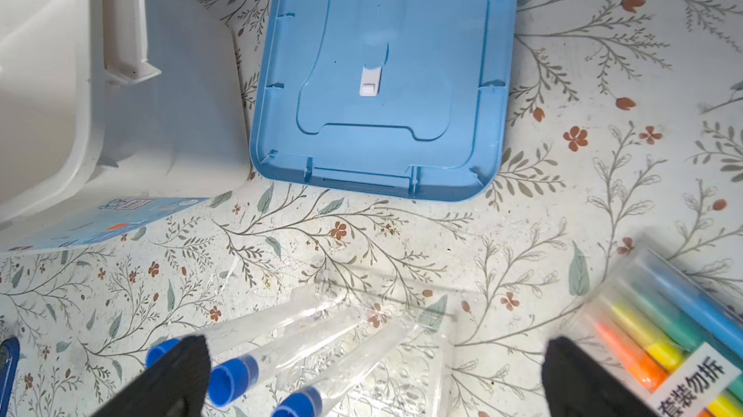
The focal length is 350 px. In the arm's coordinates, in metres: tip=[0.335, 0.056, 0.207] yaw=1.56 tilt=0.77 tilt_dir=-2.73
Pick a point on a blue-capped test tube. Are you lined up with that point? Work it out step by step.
Blue-capped test tube: at (246, 371)
Where the gripper would land, going straight down: (463, 281)
Error right in the picture ≈ -0.079 m
Error up in the picture ≈ -0.025 m
Picture right, in the arm's axes = (cos(yaw), sin(yaw)) = (cos(1.56), sin(1.56)) = (0.011, 1.000)
Picture up, in the arm's axes = (-sin(yaw), cos(yaw)) = (-1.000, 0.011)
Move = error right × picture right + error up × picture up = -0.079 × (0.011, 1.000) + (-0.025) × (-1.000, 0.011) = (0.024, -0.079) m
New position = tip + move = (0.335, 0.056) + (0.024, -0.079) = (0.359, -0.023) m
Distance to move = √(0.024² + (-0.079)²) = 0.083 m
Lined up (within 0.02 m)? 0.083 ≥ 0.02, so no
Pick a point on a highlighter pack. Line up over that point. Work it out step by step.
Highlighter pack: at (704, 369)
Where the gripper would land, going straight down: (463, 281)
Error right in the picture ≈ 0.136 m
Error up in the picture ≈ -0.040 m
Picture right, in the arm's axes = (cos(yaw), sin(yaw)) = (cos(1.56), sin(1.56)) = (0.011, 1.000)
Picture up, in the arm's axes = (-sin(yaw), cos(yaw)) = (-1.000, 0.011)
Move = error right × picture right + error up × picture up = 0.136 × (0.011, 1.000) + (-0.040) × (-1.000, 0.011) = (0.041, 0.136) m
New position = tip + move = (0.335, 0.056) + (0.041, 0.136) = (0.376, 0.192) m
Distance to move = √(0.041² + 0.136²) = 0.142 m
Lined up to begin with (within 0.02 m)? 0.142 ≥ 0.02, so no
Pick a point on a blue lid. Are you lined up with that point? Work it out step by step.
Blue lid: at (382, 102)
Where the gripper would land, going straight down: (463, 281)
Error right in the picture ≈ -0.064 m
Error up in the picture ≈ 0.146 m
Picture right, in the arm's axes = (cos(yaw), sin(yaw)) = (cos(1.56), sin(1.56)) = (0.011, 1.000)
Picture up, in the arm's axes = (-sin(yaw), cos(yaw)) = (-1.000, 0.011)
Move = error right × picture right + error up × picture up = -0.064 × (0.011, 1.000) + 0.146 × (-1.000, 0.011) = (-0.147, -0.062) m
New position = tip + move = (0.335, 0.056) + (-0.147, -0.062) = (0.188, -0.006) m
Distance to move = √((-0.147)² + (-0.062)²) = 0.160 m
Lined up (within 0.02 m)? 0.160 ≥ 0.02, so no
